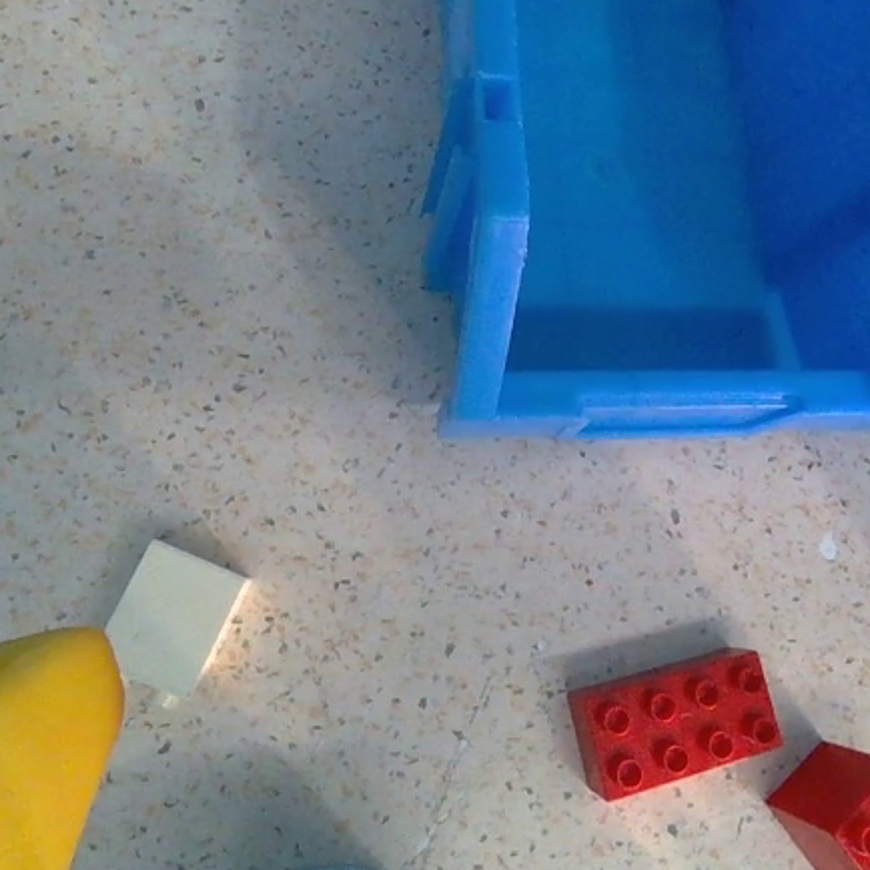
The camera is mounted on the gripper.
Q: How far away along the pointing direction is the white brick from the gripper fingertips? Use millimetres.
A: 107mm.
Q: Before grasping the white brick, should you move the gripper right? Yes or no?
A: No.
